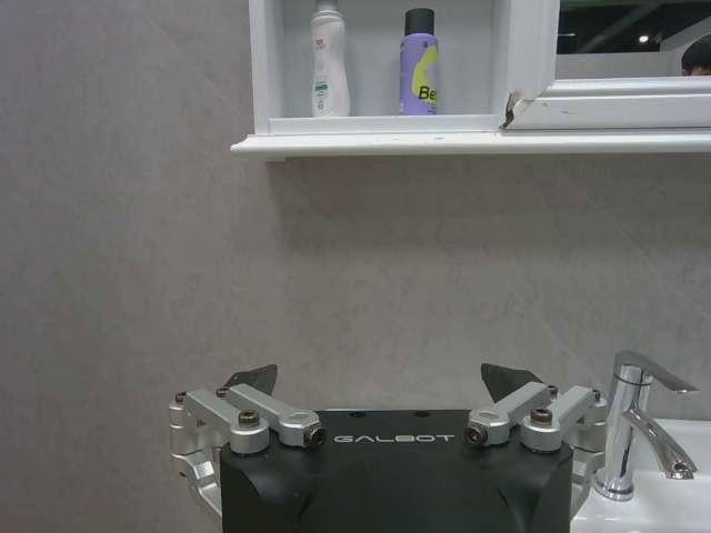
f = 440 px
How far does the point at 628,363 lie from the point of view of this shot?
About 20.7 in.

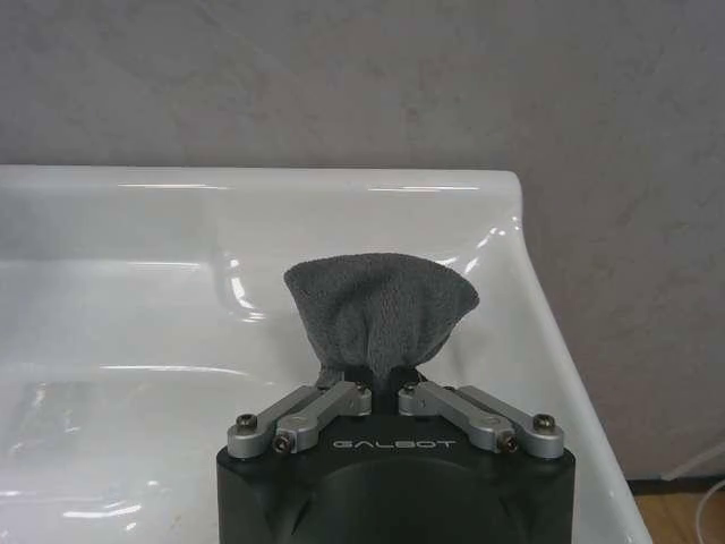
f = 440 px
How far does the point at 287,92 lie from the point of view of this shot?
About 11.1 in.

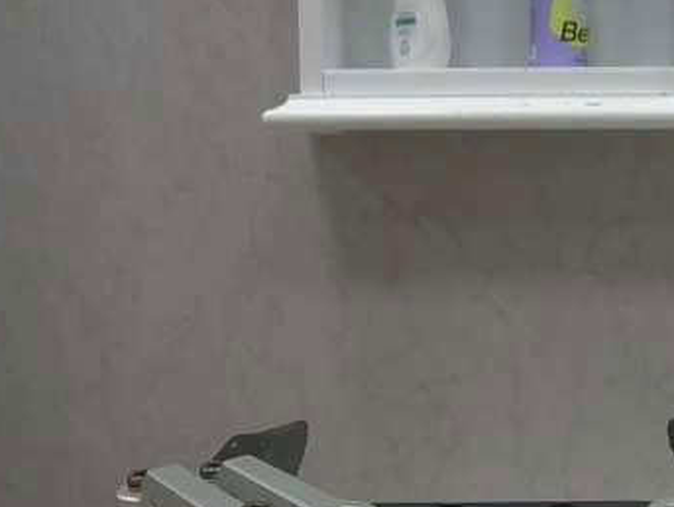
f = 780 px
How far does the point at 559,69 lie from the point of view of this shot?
About 20.6 in.

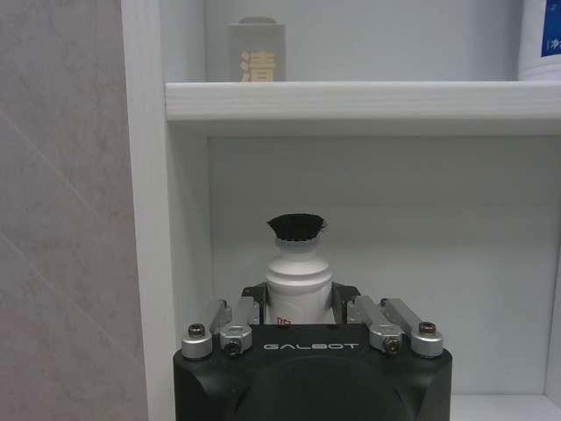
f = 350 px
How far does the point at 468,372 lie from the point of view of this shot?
About 11.1 in.

